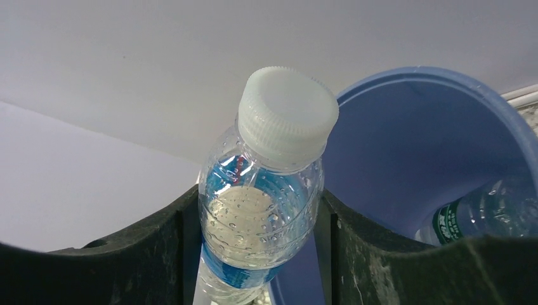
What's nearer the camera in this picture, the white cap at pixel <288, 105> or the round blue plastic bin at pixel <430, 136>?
the white cap

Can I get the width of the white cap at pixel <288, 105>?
1.4in

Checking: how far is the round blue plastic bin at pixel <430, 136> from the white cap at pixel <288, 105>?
9.5in

